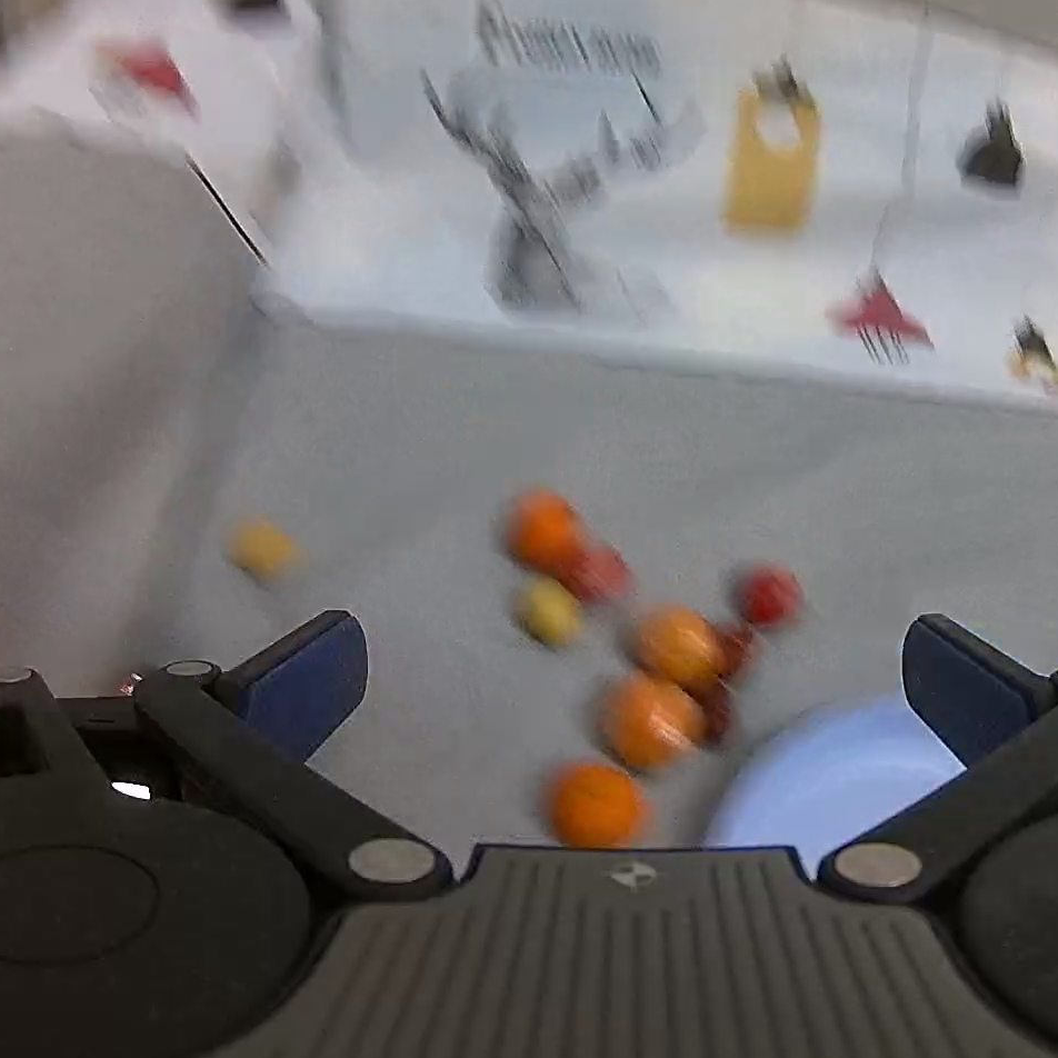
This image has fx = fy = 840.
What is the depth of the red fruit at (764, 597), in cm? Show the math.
True span: about 3.5 cm
Opposite edges: (734, 602), (801, 591)
Span in pixels = sqrt((801 - 734)^2 + (602 - 591)^2) = 68 px
Distance from the camera = focal length * true span / span in pixels = 840 * 3.5 / 68 = 43.2 cm
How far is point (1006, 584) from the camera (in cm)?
45.4
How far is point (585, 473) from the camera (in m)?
0.462
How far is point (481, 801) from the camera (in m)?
0.325
